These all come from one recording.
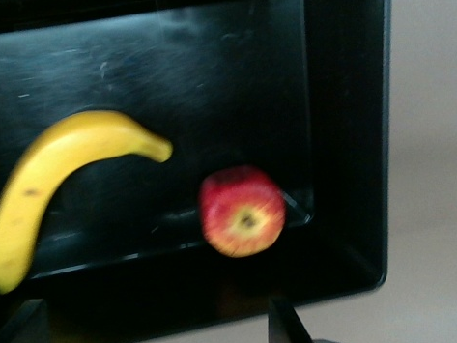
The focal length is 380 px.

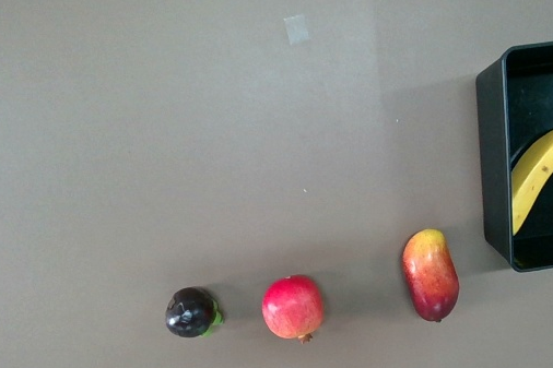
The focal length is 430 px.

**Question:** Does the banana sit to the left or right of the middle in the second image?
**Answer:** Right

